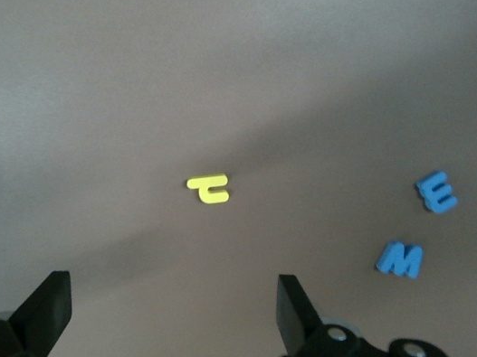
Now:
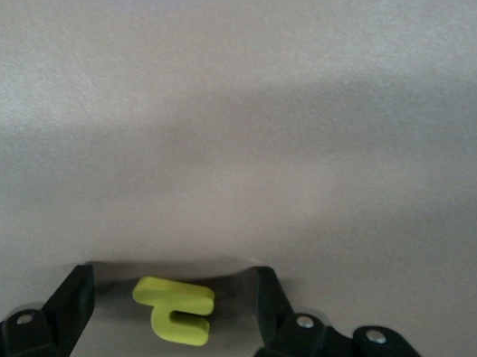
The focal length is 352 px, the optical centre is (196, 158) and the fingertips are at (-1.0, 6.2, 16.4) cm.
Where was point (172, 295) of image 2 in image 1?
[207, 181]
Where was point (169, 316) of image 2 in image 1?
[207, 190]
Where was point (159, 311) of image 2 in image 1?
[202, 189]
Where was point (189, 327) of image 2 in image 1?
[218, 193]
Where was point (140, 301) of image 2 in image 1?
[192, 187]
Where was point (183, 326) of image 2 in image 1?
[214, 194]
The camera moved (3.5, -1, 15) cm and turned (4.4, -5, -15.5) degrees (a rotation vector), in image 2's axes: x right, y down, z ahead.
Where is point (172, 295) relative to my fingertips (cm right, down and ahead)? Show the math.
In image 1: (207, 181)
Lens distortion: small
Corrected for the turn = (207, 181) rotated by (-4.4, 5, 15.5) degrees = (227, 215)
Disparity in y = 215 − 295 = -80 px
Pixels from centre = 215 − 158 = 57 px
Depth = (focal length × move down − pixels from centre × move ahead) ÷ disparity = (352 × (-1) − 57 × 15) ÷ (-80) = (-352 − 855) ÷ (-80) = -1207 ÷ (-80) = 15.1 cm
Right of the camera = (x − centre x) × depth ÷ focal length = (172 − 196) × 15.1 ÷ 352 = -1.0 cm
Down from the camera = (y − centre y) × depth ÷ focal length = (295 − 158) × 15.1 ÷ 352 = 5.9 cm
Offset = (right, down, depth) − fingertips = (-1.0, 5.9, 15.1) − (-1.0, 6.2, 16.4) = (0.0, -0.3, -1.3) cm
Between the fingers? yes
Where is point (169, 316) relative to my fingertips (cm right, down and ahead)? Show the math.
In image 1: (207, 190)
Lens distortion: small
Corrected for the turn = (207, 190) rotated by (-4.4, 5, 15.5) degrees = (225, 223)
Disparity in y = 223 − 316 = -93 px
Pixels from centre = 223 − 158 = 65 px
Depth = (focal length × move down − pixels from centre × move ahead) ÷ disparity = (352 × (-1) − 65 × 15) ÷ (-93) = (-352 − 975) ÷ (-93) = -1327 ÷ (-93) = 14.3 cm
Right of the camera = (x − centre x) × depth ÷ focal length = (169 − 196) × 14.3 ÷ 352 = -1.1 cm
Down from the camera = (y − centre y) × depth ÷ focal length = (316 − 158) × 14.3 ÷ 352 = 6.4 cm
Offset = (right, down, depth) − fingertips = (-1.1, 6.4, 14.3) − (-1.0, 6.2, 16.4) = (-0.1, 0.2, -2.1) cm
Between the fingers? yes
